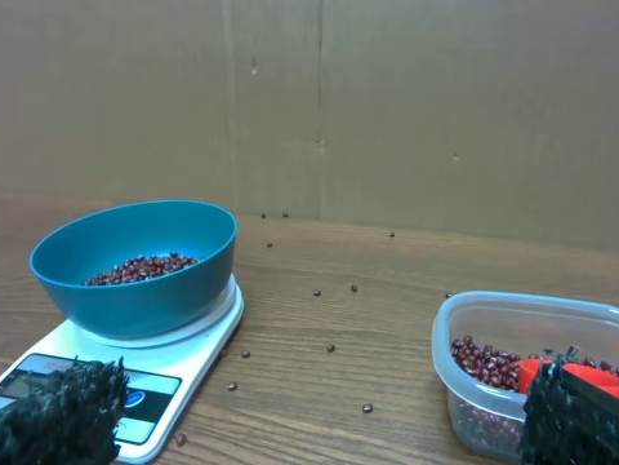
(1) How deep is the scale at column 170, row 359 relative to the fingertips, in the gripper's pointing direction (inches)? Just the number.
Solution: 7.6
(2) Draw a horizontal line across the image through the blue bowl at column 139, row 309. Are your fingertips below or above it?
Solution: below
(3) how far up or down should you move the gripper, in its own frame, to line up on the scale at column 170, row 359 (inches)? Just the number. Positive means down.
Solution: 6.5
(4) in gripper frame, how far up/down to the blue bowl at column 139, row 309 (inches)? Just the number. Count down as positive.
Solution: 4.4
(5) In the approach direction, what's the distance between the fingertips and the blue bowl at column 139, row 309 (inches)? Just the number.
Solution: 7.3
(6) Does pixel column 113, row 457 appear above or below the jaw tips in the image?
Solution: below
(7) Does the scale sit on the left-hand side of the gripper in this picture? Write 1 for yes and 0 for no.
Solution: 1
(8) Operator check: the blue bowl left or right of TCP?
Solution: left
